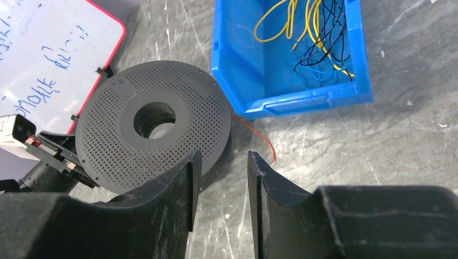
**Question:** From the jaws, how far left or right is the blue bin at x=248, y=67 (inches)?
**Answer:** Right: 1.0 inches

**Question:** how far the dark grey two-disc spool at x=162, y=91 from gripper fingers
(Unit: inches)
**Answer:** Approx. 7.9 inches

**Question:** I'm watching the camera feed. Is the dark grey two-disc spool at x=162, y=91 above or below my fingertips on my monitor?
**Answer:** Above

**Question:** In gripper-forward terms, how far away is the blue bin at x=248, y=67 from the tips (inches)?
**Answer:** Approx. 7.3 inches

